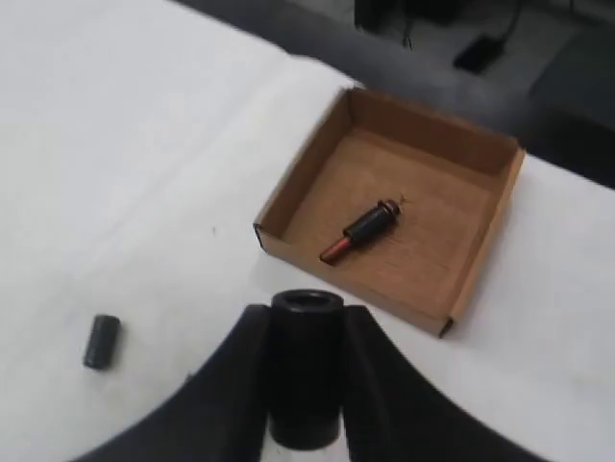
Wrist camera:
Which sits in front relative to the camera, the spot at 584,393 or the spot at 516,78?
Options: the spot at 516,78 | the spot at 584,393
the spot at 584,393

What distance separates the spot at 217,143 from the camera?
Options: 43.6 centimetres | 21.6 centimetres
43.6 centimetres

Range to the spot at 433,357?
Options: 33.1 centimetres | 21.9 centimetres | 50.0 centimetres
33.1 centimetres

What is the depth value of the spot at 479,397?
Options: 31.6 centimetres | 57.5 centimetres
31.6 centimetres

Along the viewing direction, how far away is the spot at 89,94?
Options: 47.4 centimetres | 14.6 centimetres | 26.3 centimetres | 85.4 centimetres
47.4 centimetres

